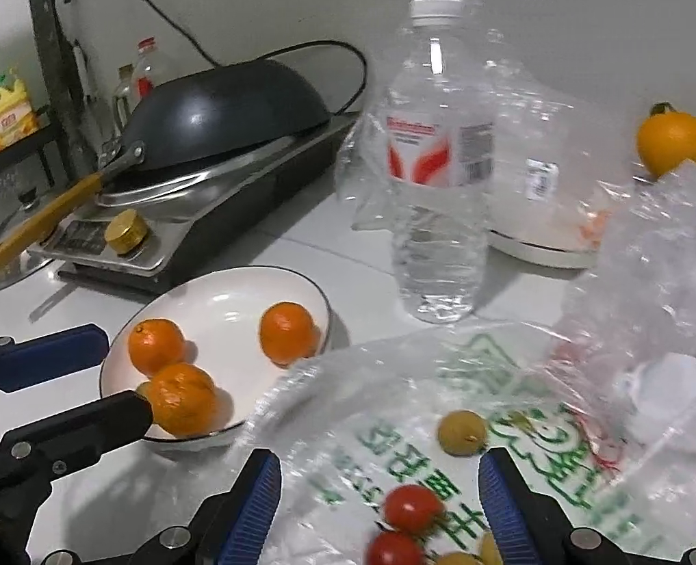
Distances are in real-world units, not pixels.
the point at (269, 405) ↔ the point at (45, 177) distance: 49.3 in
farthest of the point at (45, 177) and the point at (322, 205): the point at (45, 177)
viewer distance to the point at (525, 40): 17.9 in
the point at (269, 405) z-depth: 7.8 in
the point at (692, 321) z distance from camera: 6.6 in
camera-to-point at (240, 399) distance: 10.4 in
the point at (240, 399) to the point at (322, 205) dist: 12.2 in
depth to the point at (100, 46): 31.6 in
